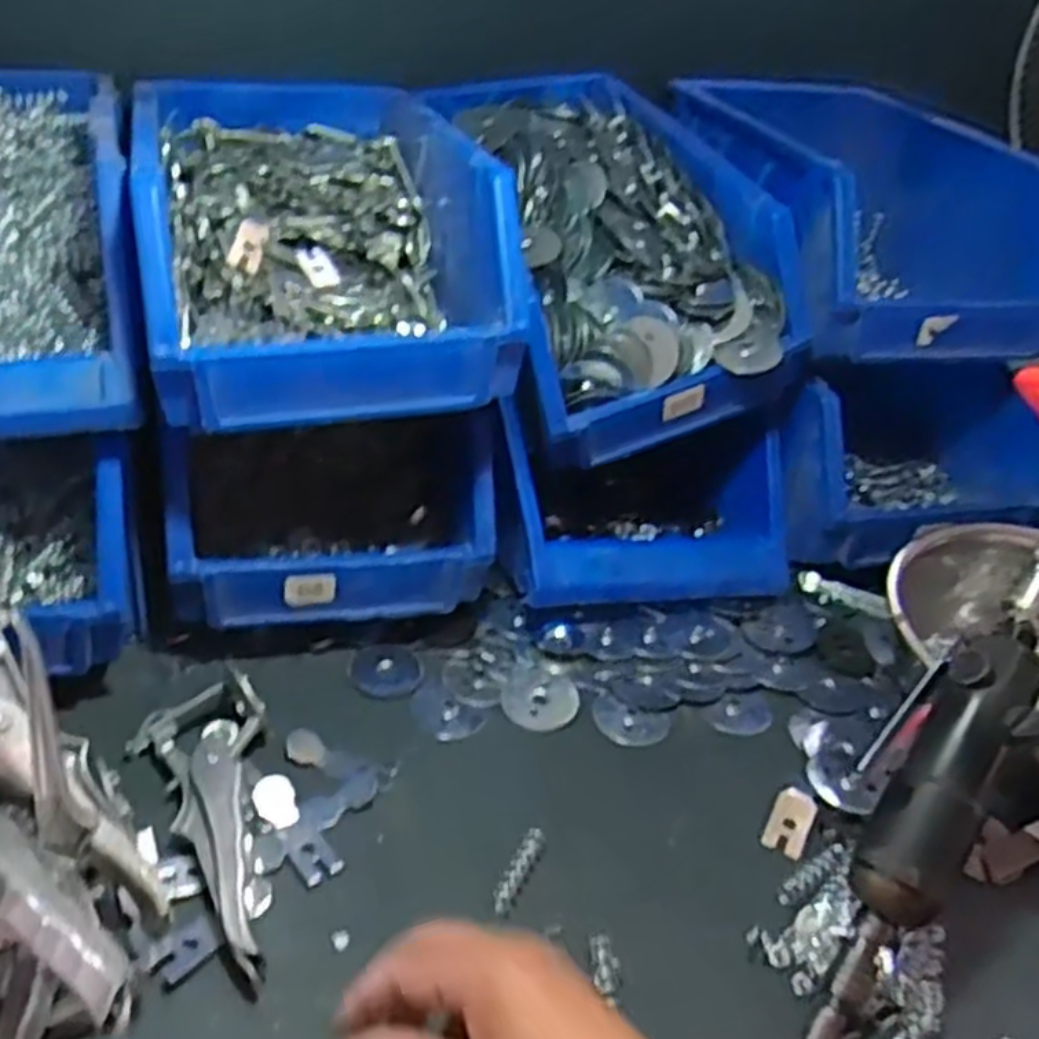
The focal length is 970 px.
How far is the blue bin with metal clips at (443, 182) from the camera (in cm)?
63.0
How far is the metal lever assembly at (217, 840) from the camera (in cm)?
49.0
